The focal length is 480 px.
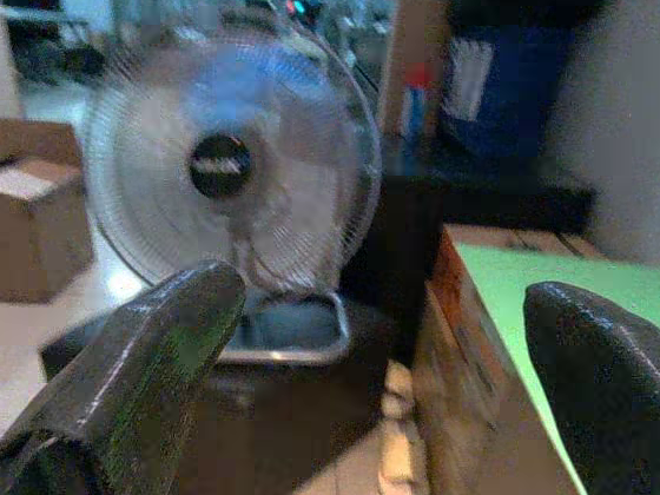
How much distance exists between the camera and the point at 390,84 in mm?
1263

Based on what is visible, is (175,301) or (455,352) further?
(455,352)

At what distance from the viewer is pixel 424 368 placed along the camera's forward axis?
1.014m

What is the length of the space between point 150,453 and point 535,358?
2.87 inches

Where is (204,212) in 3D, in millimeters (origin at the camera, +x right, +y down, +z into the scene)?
(-186, -51, 722)

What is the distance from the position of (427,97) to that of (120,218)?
848 mm

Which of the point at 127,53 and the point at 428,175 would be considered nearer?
the point at 127,53

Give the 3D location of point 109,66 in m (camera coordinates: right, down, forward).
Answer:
(-0.304, -0.249, 0.669)

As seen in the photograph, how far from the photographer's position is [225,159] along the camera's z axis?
2.164ft

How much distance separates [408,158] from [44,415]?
1.036 metres

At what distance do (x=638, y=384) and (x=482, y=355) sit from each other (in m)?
0.708

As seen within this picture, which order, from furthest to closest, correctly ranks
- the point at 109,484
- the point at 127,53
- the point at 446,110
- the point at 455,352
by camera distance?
the point at 446,110 → the point at 455,352 → the point at 127,53 → the point at 109,484

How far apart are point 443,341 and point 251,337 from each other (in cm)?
36.3

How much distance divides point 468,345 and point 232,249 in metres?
0.416

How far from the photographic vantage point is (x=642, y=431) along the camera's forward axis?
64mm

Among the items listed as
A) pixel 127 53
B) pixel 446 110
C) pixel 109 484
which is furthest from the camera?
pixel 446 110

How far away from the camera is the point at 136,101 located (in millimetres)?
681

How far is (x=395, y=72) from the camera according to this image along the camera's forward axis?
4.101 feet

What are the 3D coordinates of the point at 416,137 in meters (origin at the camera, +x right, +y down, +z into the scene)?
(0.221, -0.278, 1.225)

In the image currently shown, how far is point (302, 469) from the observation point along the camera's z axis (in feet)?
2.888

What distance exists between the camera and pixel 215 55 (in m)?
0.672

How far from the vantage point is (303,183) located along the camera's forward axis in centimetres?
75.0
